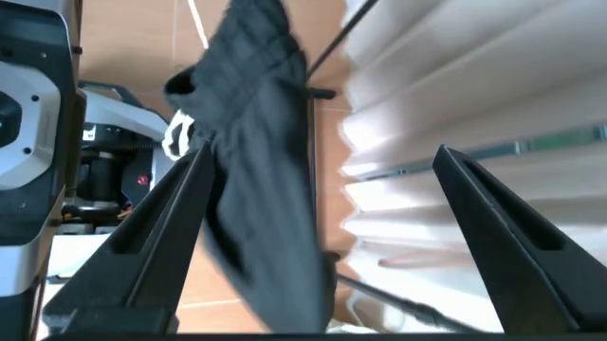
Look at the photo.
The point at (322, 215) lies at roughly 1.37 m from the camera.
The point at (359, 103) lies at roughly 1.44 m from the camera.
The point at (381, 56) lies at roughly 1.23 m from the camera.
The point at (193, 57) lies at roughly 1.26 m from the camera.
